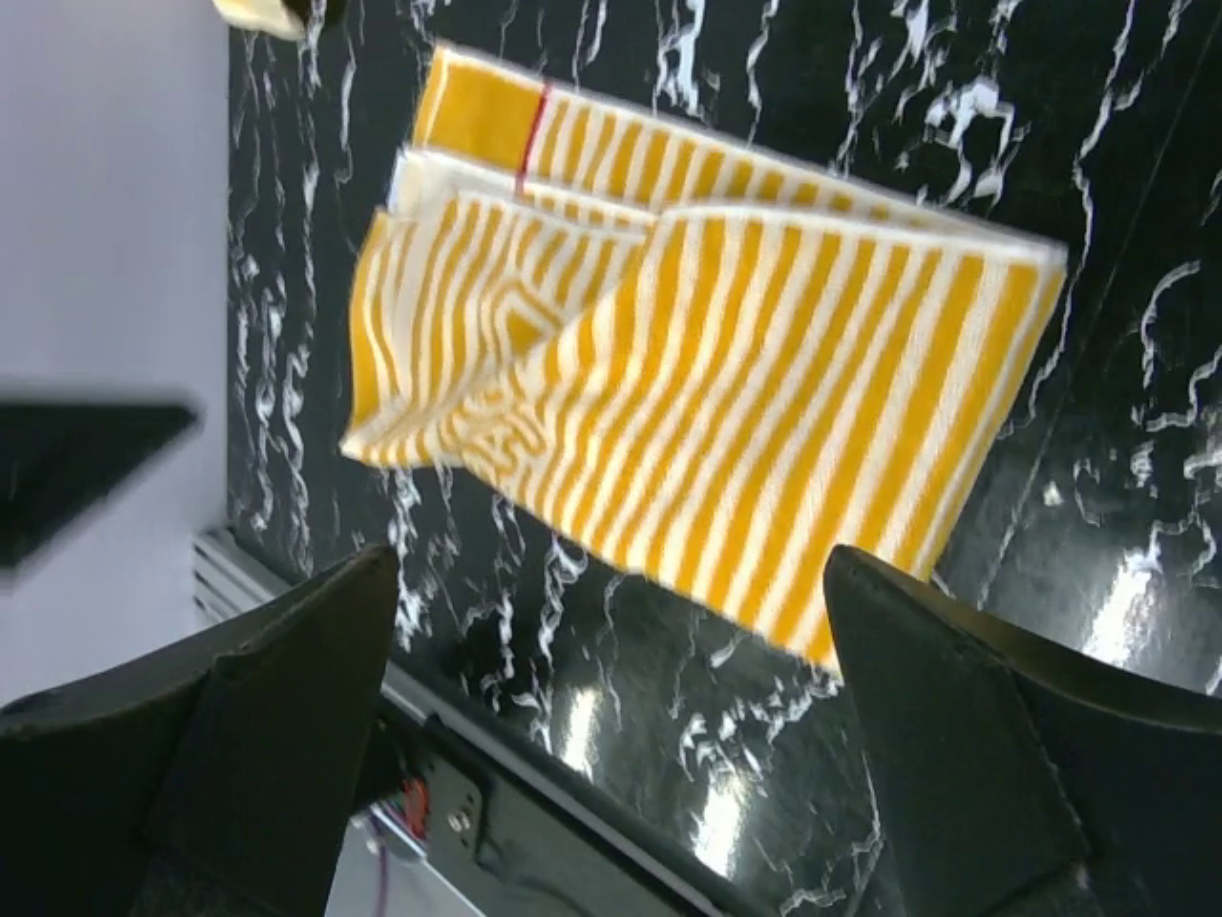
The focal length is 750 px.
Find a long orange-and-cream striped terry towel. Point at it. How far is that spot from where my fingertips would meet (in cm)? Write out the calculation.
Where the fingertips would meet: at (609, 564), depth: about 14.9 cm
Long orange-and-cream striped terry towel: at (732, 362), depth: about 32.0 cm
Forward = object depth - fingertip depth = 32.0 - 14.9 = 17.1 cm
Right of the fingertips: about 5.0 cm
Down from the fingertips: about -6.4 cm
Total distance = sqrt(forward^2 + right^2 + down^2) = sqrt(17.1^2 + 5.0^2 + (-6.4)^2) = 18.9 cm
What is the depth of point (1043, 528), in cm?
28.1
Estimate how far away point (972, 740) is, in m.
0.089
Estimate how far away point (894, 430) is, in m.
0.279
